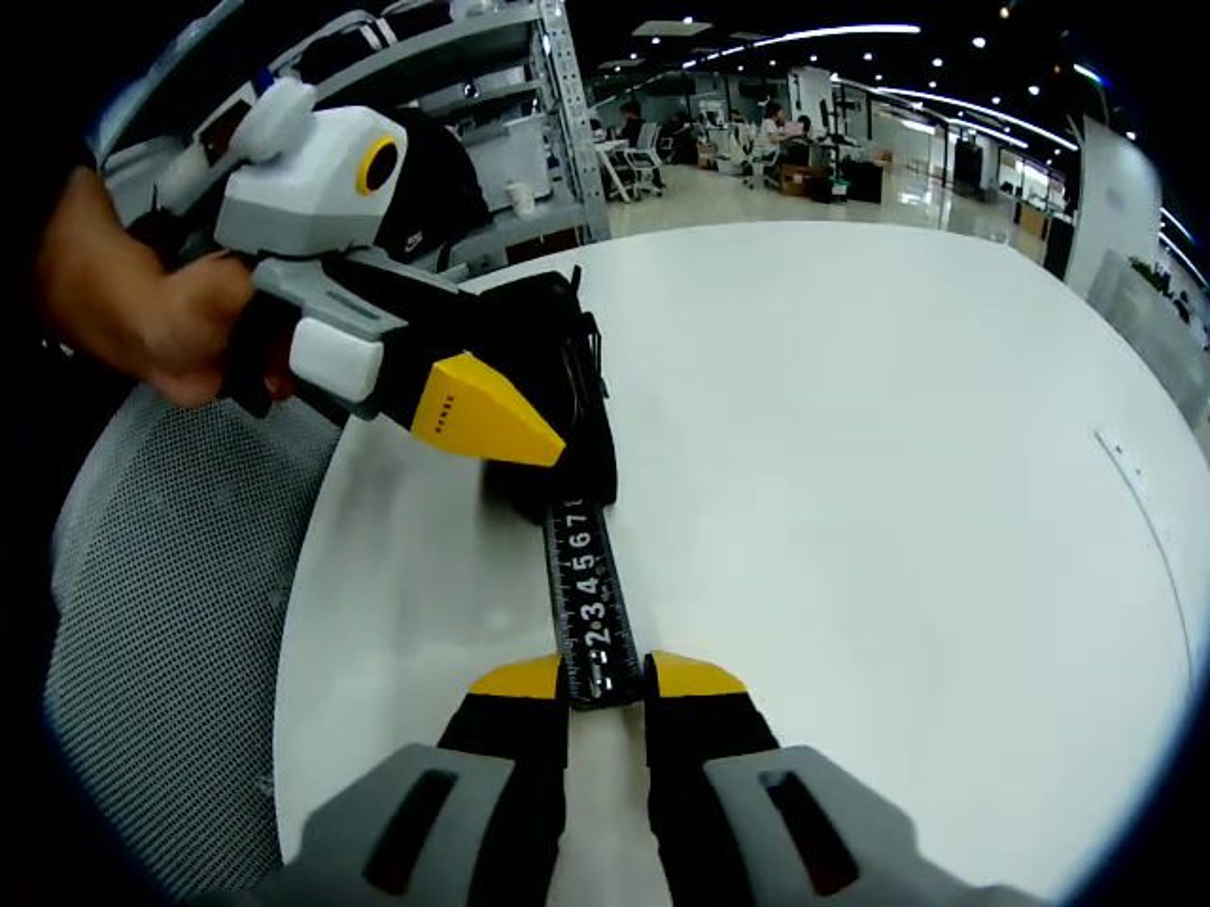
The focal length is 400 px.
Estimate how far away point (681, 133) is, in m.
4.156
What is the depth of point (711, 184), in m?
3.688
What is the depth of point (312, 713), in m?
0.121
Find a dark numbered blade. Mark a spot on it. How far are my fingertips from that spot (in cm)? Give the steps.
Where the fingertips would meet: pixel (622, 650), depth ≈ 12.5 cm
Dark numbered blade: pixel (602, 662), depth ≈ 11.3 cm
Forward = object depth - fingertip depth = 11.3 - 12.5 = -1.2 cm
Right of the fingertips ≈ -0.7 cm
Down from the fingertips ≈ -0.2 cm
Straight-line distance = √(forward² + right² + down²) = √((-1.2)² + (-0.7)² + (-0.2)²) = 1.4 cm
